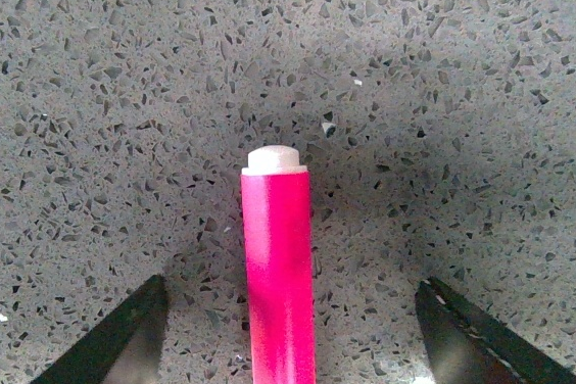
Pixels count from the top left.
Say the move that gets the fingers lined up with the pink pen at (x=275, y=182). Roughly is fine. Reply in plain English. 0 cm left and 3 cm up.
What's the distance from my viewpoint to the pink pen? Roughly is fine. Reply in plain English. Depth: 9 cm.
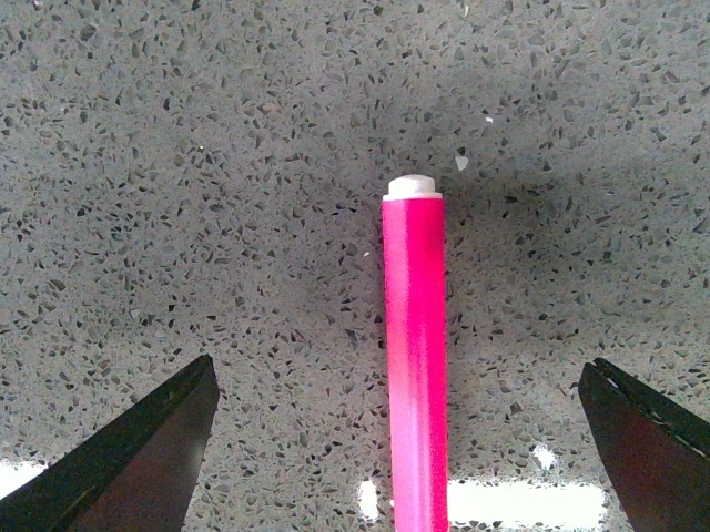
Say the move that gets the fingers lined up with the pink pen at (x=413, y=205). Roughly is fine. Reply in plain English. 1 cm right and 3 cm up.
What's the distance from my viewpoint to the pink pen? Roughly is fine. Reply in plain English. Depth: 11 cm.
